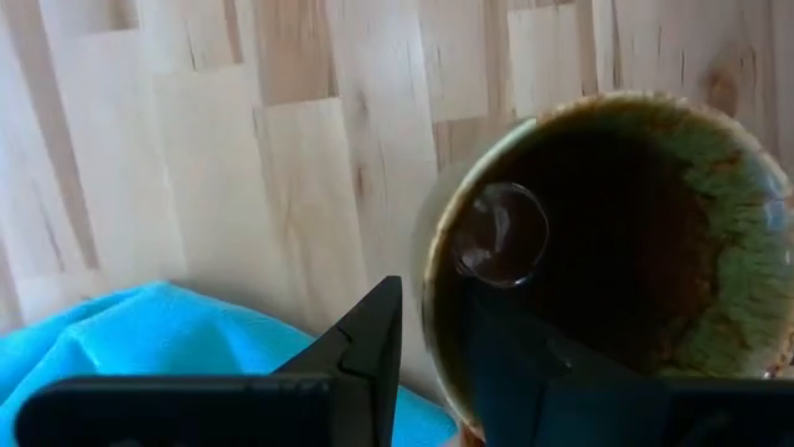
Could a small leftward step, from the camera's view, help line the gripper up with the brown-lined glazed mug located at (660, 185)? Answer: no
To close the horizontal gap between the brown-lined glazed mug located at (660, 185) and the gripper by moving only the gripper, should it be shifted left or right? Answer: right
